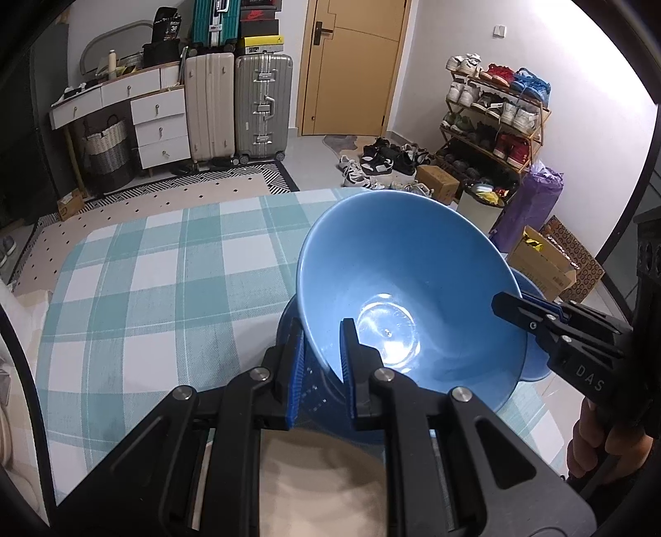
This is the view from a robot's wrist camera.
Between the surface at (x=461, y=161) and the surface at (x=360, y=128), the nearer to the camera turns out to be the surface at (x=461, y=161).
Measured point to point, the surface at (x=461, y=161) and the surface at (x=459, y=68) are 0.8 meters apart.
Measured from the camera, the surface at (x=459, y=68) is 1.4 meters away.
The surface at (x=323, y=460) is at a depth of 0.2 meters.
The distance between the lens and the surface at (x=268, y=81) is 1.4 meters.
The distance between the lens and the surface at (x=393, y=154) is 2.1 meters.
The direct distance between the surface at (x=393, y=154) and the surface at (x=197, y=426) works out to 2.4 meters.
